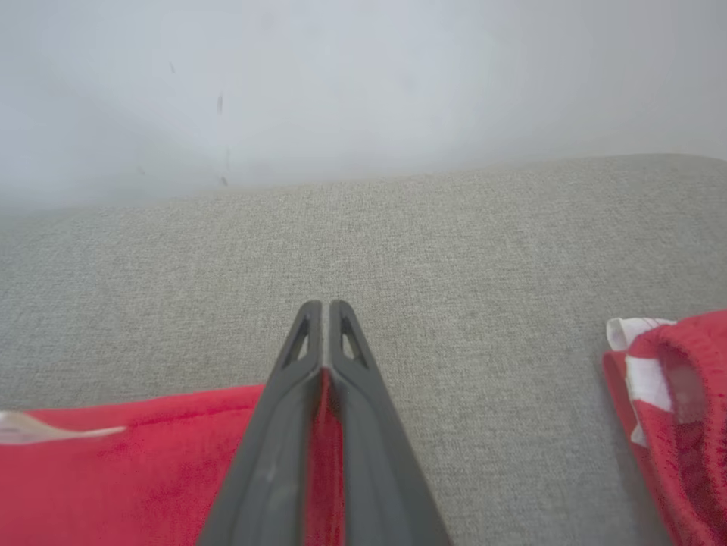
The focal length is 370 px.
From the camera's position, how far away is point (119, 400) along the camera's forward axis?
0.15 m

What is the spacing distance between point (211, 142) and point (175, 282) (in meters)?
0.22

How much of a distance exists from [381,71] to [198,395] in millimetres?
288

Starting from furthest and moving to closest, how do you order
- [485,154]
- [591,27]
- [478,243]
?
[485,154] > [591,27] > [478,243]

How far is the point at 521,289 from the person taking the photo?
0.18 meters

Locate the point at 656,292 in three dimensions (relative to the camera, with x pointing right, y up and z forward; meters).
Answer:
(0.139, -0.009, 0.184)

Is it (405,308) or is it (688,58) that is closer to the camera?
(405,308)

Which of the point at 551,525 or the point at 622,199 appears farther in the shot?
the point at 622,199

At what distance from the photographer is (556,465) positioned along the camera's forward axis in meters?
0.14

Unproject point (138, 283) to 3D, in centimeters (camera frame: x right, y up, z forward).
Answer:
(-12.5, -0.6, 19.7)

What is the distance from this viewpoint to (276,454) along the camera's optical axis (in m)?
0.06

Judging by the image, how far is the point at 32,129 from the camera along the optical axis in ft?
1.09

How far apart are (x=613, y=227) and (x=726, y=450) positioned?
130 mm

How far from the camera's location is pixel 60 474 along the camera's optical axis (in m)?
0.14

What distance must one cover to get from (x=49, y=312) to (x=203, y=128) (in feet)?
0.75

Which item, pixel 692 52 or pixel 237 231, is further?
pixel 692 52

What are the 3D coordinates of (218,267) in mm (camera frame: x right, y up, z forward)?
(-81, 3, 201)

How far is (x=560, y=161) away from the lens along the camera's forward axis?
260 mm

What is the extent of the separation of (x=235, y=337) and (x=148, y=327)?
47 millimetres

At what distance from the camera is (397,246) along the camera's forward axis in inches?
8.15

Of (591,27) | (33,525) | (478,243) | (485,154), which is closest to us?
(33,525)

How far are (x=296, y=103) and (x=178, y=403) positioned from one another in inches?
10.91

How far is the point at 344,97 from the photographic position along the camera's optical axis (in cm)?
33.0
